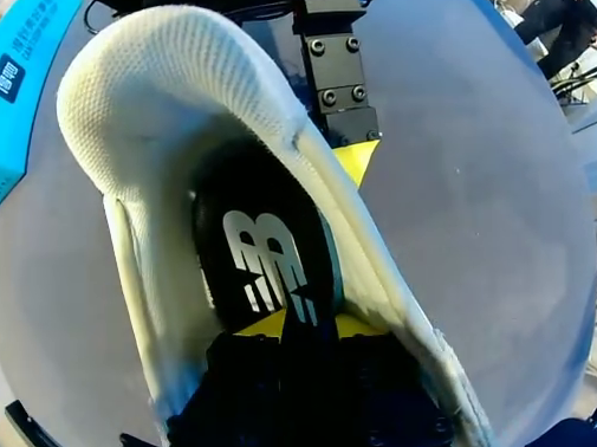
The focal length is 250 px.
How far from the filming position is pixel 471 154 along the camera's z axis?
0.485 feet

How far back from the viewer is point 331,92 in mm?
81

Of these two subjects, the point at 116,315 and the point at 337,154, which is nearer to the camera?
the point at 337,154

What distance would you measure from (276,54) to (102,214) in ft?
0.562

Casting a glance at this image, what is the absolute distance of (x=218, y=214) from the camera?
10.6 centimetres

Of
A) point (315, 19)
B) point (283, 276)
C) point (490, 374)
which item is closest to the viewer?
point (315, 19)

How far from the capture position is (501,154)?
0.149 meters

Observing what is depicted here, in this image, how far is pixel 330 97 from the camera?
0.266 feet

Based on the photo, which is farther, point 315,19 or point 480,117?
point 480,117

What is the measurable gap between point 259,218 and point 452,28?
0.266m

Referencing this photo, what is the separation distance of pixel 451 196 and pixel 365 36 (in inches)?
5.63

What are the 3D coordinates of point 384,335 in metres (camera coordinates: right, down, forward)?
(0.030, 0.039, 0.078)

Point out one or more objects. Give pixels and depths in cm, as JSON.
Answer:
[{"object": "insole", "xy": [271, 261], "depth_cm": 10.7}]

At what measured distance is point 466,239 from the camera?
0.143 metres

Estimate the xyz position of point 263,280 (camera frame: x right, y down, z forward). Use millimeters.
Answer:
(-16, 26, 109)

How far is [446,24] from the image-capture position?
16.0 centimetres

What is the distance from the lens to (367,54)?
6.02 inches
